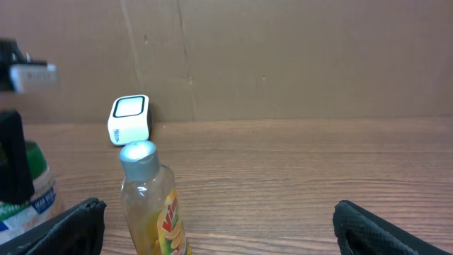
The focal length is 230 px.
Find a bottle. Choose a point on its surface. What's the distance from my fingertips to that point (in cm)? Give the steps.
Where the fingertips would meet: pixel (223, 210), depth ≈ 9.5 cm
Bottle: pixel (150, 205), depth ≈ 20.2 cm
Forward = object depth − fingertip depth = 20.2 − 9.5 = 10.7 cm
Right of the fingertips ≈ -6.5 cm
Down from the fingertips ≈ 3.5 cm
Straight-line distance = √(forward² + right² + down²) = √(10.7² + (-6.5)² + 3.5²) = 13.0 cm
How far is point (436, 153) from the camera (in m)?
0.435
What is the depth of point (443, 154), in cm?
43.1
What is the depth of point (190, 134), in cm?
58.5
